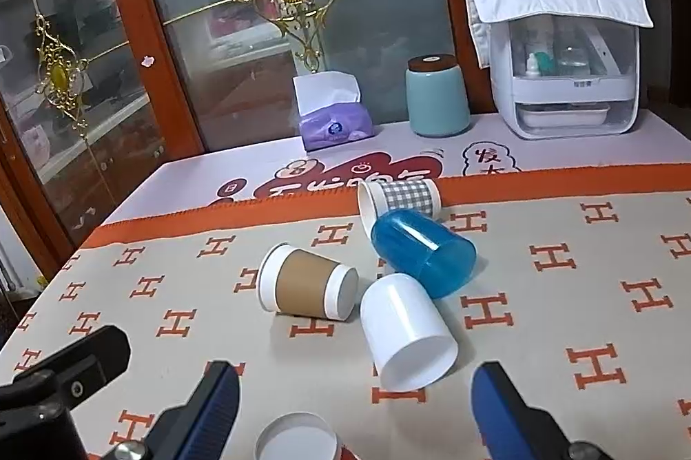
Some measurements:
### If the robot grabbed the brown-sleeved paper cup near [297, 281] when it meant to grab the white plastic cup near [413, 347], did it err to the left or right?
left

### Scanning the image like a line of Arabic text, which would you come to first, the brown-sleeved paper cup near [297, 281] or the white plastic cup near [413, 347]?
the white plastic cup

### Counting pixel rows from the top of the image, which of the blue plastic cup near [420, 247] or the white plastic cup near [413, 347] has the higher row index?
the white plastic cup

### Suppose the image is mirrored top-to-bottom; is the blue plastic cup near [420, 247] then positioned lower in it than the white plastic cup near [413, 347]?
yes

